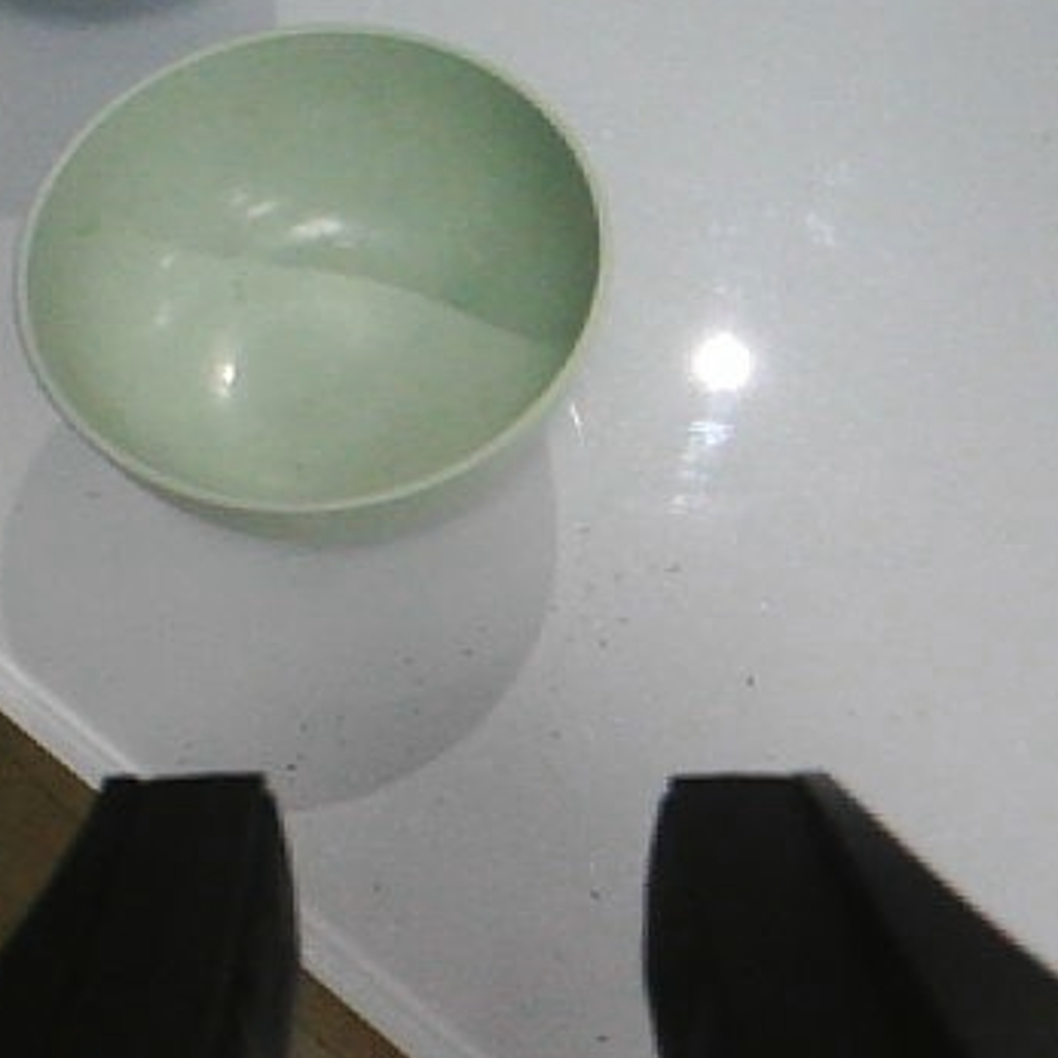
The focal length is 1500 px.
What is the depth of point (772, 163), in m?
0.420
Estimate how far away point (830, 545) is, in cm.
36.5
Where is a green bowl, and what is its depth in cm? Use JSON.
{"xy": [310, 273], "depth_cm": 40.8}
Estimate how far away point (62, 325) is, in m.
0.346
